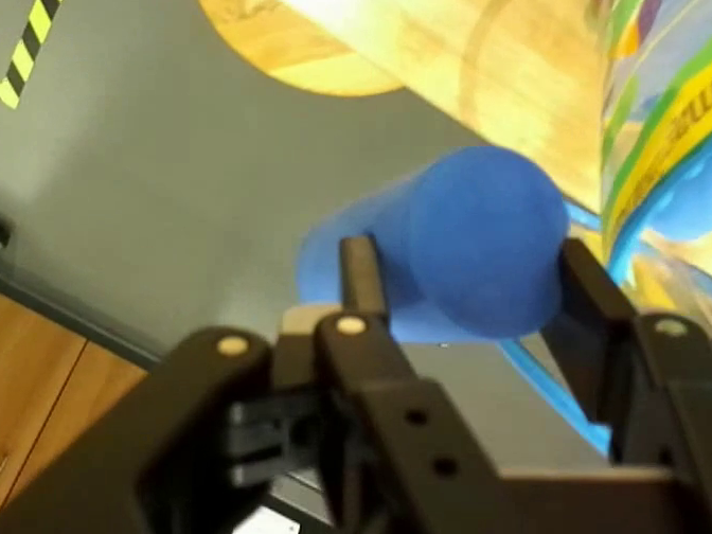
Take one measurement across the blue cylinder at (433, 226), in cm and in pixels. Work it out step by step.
Physical size ≈ 3.8 cm
Opposite edges: (427, 343), (438, 159)
Size in pixels = √((438 − 427)² + (343 − 159)²) = 184 px
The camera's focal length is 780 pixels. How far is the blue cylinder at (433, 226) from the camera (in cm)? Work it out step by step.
Distance from the camera = focal length × physical size ÷ size in pixels = 780 × 3.8 ÷ 184 = 16.1 cm
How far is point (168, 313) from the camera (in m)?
2.475
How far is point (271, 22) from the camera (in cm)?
89.3
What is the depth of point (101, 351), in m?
2.553
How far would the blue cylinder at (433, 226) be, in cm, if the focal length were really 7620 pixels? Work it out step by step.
Distance from the camera = focal length × physical size ÷ size in pixels = 7620 × 3.8 ÷ 184 = 157.4 cm
